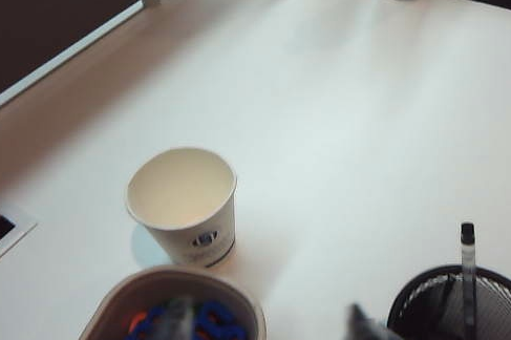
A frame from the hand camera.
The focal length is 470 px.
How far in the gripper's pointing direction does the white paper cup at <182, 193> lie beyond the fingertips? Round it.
21 cm

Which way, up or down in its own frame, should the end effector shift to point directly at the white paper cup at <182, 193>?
Down

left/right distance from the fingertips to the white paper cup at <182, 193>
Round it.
Left: 9 cm

